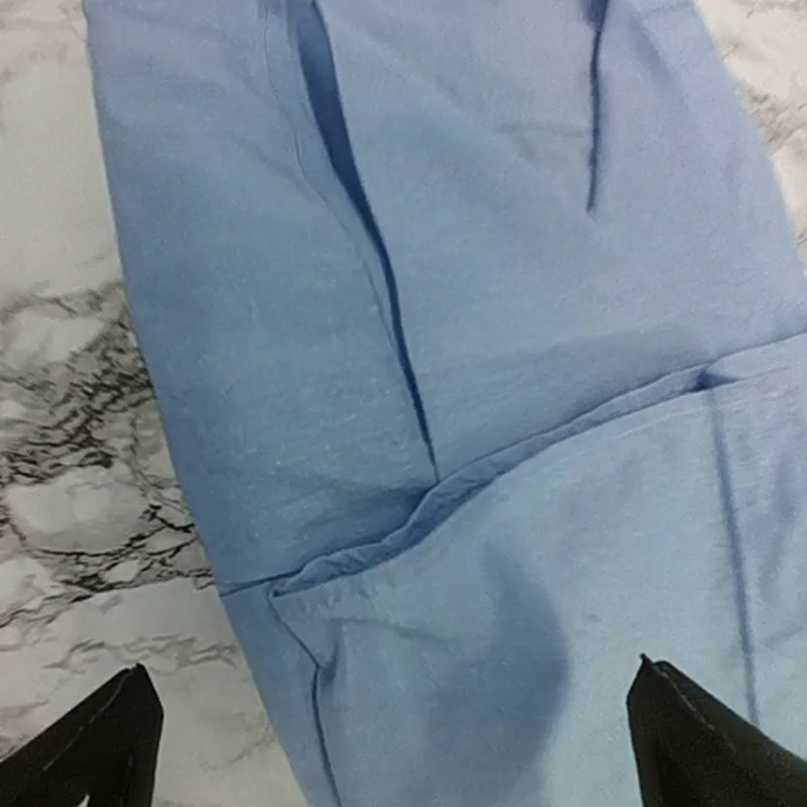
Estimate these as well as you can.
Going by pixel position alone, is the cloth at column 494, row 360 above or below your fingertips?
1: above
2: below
1
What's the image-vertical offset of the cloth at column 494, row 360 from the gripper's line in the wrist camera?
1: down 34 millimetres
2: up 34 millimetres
2
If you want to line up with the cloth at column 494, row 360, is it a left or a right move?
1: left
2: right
2
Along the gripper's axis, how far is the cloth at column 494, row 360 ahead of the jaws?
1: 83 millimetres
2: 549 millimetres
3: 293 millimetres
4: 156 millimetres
1
